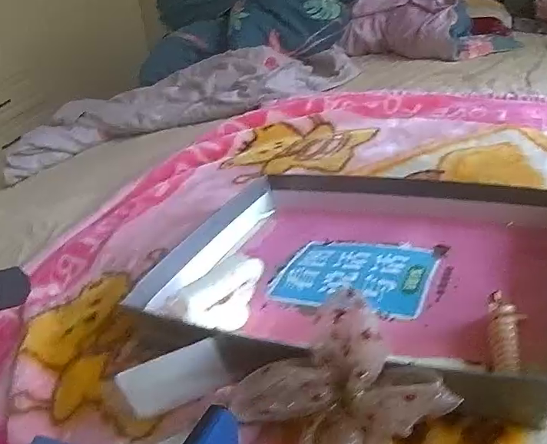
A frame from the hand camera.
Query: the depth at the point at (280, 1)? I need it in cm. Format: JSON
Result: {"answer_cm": 131.8}
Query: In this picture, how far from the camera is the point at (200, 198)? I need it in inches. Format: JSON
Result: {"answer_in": 22.8}
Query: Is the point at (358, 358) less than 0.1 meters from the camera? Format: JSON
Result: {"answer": false}
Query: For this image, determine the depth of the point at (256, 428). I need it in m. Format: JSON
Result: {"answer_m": 0.258}
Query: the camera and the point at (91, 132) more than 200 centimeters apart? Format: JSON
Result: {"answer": false}
